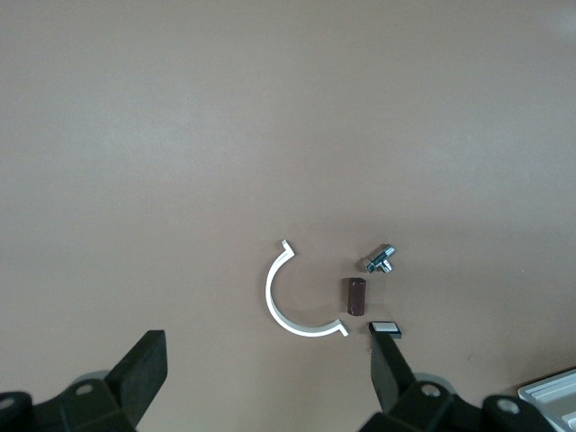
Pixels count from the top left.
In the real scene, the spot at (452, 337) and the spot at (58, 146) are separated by 76.9 centimetres, point to point.
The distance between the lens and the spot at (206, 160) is 58.7 centimetres.
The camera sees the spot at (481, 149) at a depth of 60.0 centimetres.
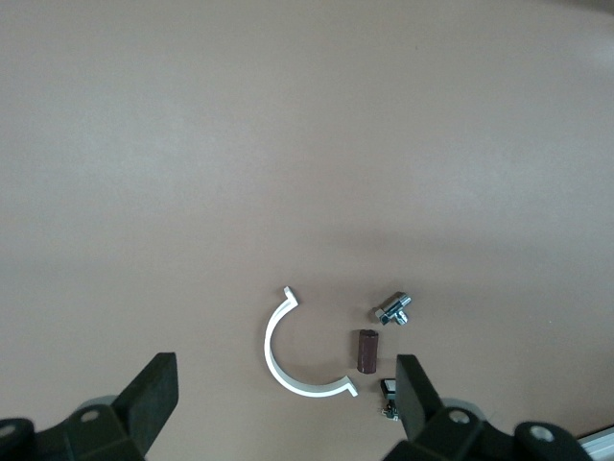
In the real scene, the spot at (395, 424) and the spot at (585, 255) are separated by 41.5 centimetres, point to point.
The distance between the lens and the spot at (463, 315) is 59.7 centimetres.
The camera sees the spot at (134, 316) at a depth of 55.7 centimetres.
